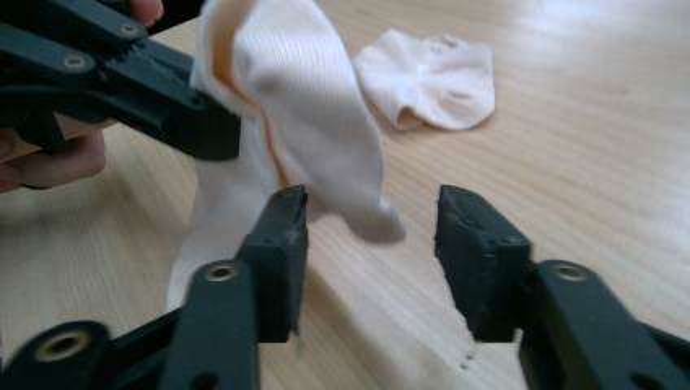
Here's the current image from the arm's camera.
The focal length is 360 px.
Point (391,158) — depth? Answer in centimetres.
Roughly 20.9 cm
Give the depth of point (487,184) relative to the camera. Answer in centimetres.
Roughly 18.5 cm
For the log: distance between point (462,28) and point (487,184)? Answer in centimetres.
Roughly 19.1 cm
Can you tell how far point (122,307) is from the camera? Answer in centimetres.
Roughly 16.4 cm
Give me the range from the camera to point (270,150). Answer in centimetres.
Roughly 11.9 cm
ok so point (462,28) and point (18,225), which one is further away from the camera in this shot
Point (462,28)
